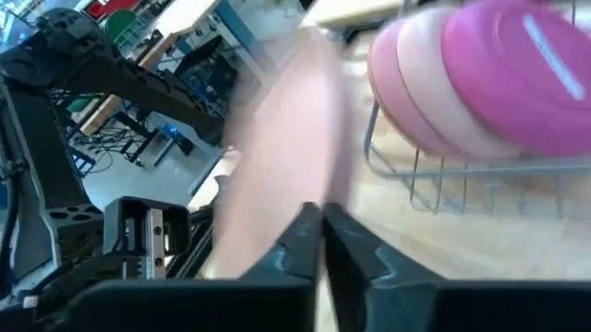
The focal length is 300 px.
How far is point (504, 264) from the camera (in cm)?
29.2
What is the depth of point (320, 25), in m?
0.84
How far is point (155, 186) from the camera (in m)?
2.56
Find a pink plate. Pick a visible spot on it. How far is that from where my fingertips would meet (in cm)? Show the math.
Where the fingertips would meet: at (322, 215), depth: about 10.9 cm
Pink plate: at (397, 104), depth: about 30.0 cm
Forward = object depth - fingertip depth = 30.0 - 10.9 = 19.1 cm
Right of the fingertips: about 9.3 cm
Down from the fingertips: about -7.9 cm
Straight-line distance = sqrt(forward^2 + right^2 + down^2) = sqrt(19.1^2 + 9.3^2 + (-7.9)^2) = 22.7 cm
